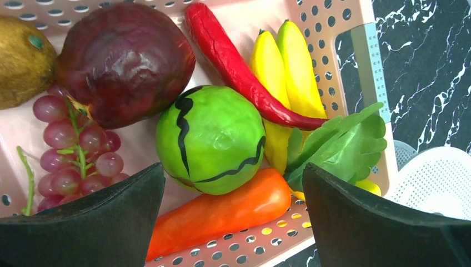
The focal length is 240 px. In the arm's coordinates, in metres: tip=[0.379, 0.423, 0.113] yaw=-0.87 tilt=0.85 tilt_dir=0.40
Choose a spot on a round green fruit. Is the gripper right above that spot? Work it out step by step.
Round green fruit: pixel (211, 136)
Where the gripper would land: (231, 165)
Error right in the picture ≈ -0.012 m
Error up in the picture ≈ 0.019 m
Picture right, in the arm's axes = (cos(yaw), sin(yaw)) = (cos(-0.87), sin(-0.87)) = (0.645, -0.764)
Picture up, in the arm's axes = (-sin(yaw), cos(yaw)) = (0.764, 0.645)
Move = error right · picture right + error up · picture up = -0.012 · (0.645, -0.764) + 0.019 · (0.764, 0.645) = (0.007, 0.021) m
Goal = tip + move = (0.379, 0.423) + (0.007, 0.021) = (0.386, 0.444) m
Distance to move = √(0.007² + 0.021²) = 0.022 m
Lined up (within 0.02 m)? 0.022 ≥ 0.02, so no
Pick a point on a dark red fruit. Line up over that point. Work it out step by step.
Dark red fruit: pixel (125, 62)
Where the gripper would land: (231, 165)
Error right in the picture ≈ -0.059 m
Error up in the picture ≈ 0.062 m
Picture right, in the arm's axes = (cos(yaw), sin(yaw)) = (cos(-0.87), sin(-0.87)) = (0.645, -0.764)
Picture up, in the arm's axes = (-sin(yaw), cos(yaw)) = (0.764, 0.645)
Move = error right · picture right + error up · picture up = -0.059 · (0.645, -0.764) + 0.062 · (0.764, 0.645) = (0.009, 0.085) m
Goal = tip + move = (0.379, 0.423) + (0.009, 0.085) = (0.388, 0.508) m
Distance to move = √(0.009² + 0.085²) = 0.085 m
Lined up already (within 0.02 m)? 0.085 ≥ 0.02, so no
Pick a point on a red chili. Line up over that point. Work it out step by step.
Red chili: pixel (233, 62)
Where the gripper would land: (231, 165)
Error right in the picture ≈ 0.015 m
Error up in the picture ≈ 0.074 m
Picture right, in the arm's axes = (cos(yaw), sin(yaw)) = (cos(-0.87), sin(-0.87)) = (0.645, -0.764)
Picture up, in the arm's axes = (-sin(yaw), cos(yaw)) = (0.764, 0.645)
Move = error right · picture right + error up · picture up = 0.015 · (0.645, -0.764) + 0.074 · (0.764, 0.645) = (0.066, 0.036) m
Goal = tip + move = (0.379, 0.423) + (0.066, 0.036) = (0.445, 0.459) m
Distance to move = √(0.066² + 0.036²) = 0.075 m
Lined up already (within 0.02 m)? 0.075 ≥ 0.02, so no
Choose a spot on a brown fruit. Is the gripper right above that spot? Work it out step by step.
Brown fruit: pixel (19, 62)
Where the gripper would land: (231, 165)
Error right in the picture ≈ -0.113 m
Error up in the picture ≈ 0.061 m
Picture right, in the arm's axes = (cos(yaw), sin(yaw)) = (cos(-0.87), sin(-0.87)) = (0.645, -0.764)
Picture up, in the arm's axes = (-sin(yaw), cos(yaw)) = (0.764, 0.645)
Move = error right · picture right + error up · picture up = -0.113 · (0.645, -0.764) + 0.061 · (0.764, 0.645) = (-0.026, 0.126) m
Goal = tip + move = (0.379, 0.423) + (-0.026, 0.126) = (0.353, 0.549) m
Distance to move = √((-0.026)² + 0.126²) = 0.129 m
Lined up (within 0.02 m)? 0.129 ≥ 0.02, so no
